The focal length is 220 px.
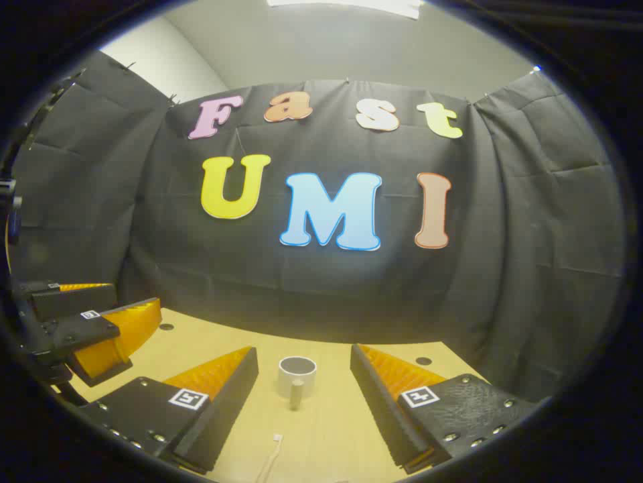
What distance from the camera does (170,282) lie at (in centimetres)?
77.5

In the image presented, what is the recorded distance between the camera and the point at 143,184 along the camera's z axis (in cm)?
79.8

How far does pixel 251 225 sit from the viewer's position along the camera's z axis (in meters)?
0.78

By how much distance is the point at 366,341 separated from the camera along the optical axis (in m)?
0.70

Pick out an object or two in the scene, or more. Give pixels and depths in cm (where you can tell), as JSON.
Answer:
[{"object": "toothbrush", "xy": [278, 439]}, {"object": "desk", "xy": [339, 429]}, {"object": "cup", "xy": [297, 377], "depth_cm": 32.7}]

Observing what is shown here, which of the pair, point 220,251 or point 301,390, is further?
point 220,251

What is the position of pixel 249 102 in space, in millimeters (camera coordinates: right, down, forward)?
(-340, -788, 817)

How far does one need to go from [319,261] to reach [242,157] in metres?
0.58

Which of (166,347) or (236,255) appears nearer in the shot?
(166,347)

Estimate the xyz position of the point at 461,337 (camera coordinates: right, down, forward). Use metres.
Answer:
(0.591, 0.439, 0.664)

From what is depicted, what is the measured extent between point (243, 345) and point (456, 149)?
1.15m

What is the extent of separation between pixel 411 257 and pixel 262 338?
585mm

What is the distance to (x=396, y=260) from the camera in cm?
70.4

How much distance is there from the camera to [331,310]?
71.9 centimetres

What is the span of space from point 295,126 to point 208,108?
1.818 feet

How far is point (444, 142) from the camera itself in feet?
2.34

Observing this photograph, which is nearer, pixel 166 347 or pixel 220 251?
pixel 166 347

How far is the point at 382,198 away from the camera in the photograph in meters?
0.72
